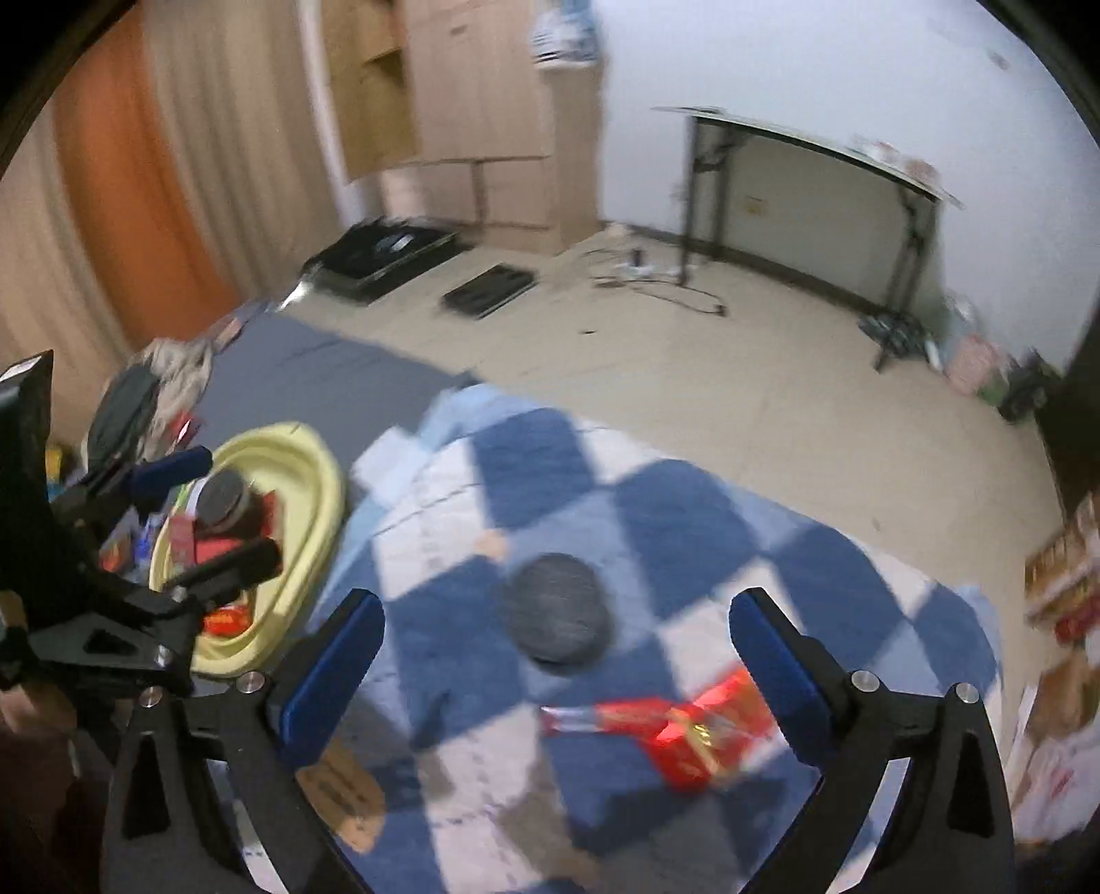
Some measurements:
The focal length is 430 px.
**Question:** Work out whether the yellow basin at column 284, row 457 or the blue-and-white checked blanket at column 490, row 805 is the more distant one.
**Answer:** the yellow basin

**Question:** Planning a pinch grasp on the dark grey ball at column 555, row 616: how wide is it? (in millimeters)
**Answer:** 63mm

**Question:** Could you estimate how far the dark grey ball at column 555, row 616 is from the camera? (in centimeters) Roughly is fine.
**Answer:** 24cm

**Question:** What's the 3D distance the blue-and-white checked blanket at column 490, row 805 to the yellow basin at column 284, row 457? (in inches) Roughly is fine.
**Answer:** 15in

